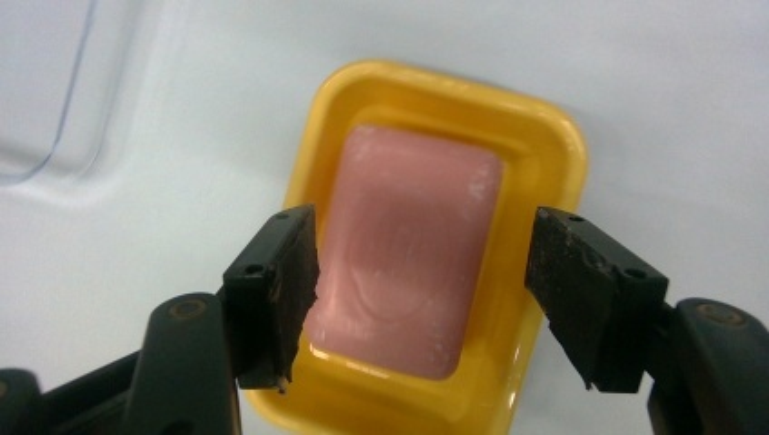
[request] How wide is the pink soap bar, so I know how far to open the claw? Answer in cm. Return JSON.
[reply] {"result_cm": 5.0}
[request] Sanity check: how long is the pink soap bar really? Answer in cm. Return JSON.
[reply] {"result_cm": 7.5}
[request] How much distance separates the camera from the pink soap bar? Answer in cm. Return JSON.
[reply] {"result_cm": 12.3}
